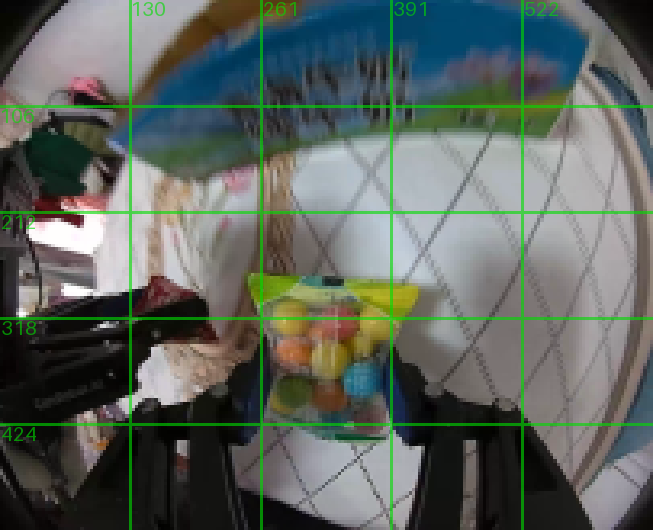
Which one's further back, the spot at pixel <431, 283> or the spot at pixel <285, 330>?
The spot at pixel <431, 283>

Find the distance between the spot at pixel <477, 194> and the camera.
12 cm

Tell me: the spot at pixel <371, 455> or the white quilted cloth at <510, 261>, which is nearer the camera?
The white quilted cloth at <510, 261>

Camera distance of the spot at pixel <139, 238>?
25 cm

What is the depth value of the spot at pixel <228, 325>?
18 cm

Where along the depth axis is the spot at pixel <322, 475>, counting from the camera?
15 cm

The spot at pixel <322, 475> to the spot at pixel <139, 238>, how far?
32 cm

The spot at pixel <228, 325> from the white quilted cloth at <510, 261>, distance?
19 cm

